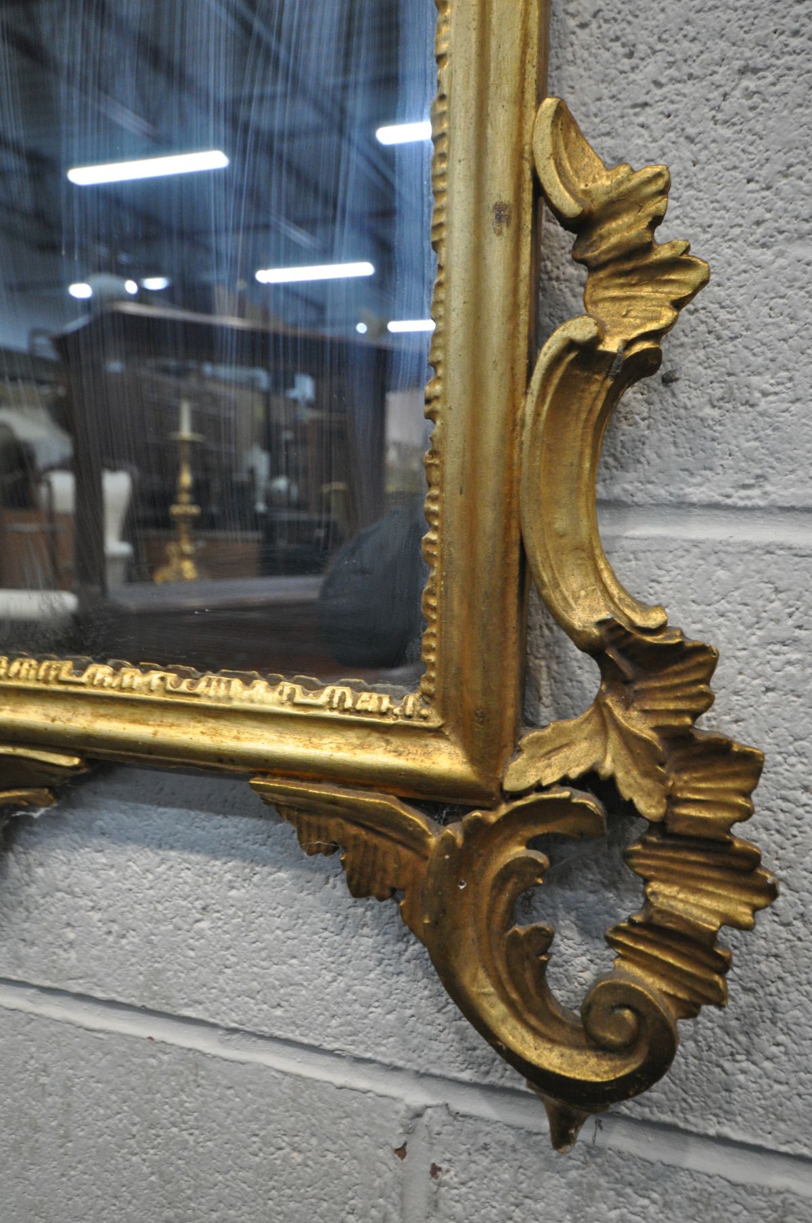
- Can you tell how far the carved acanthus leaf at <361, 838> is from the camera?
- I'd estimate 37.7 cm.
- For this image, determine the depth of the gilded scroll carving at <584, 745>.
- Roughly 35.0 cm.
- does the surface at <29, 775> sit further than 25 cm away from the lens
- yes
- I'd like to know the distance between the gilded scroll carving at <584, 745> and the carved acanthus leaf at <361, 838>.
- Around 8.2 cm.
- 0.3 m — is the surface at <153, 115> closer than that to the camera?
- no
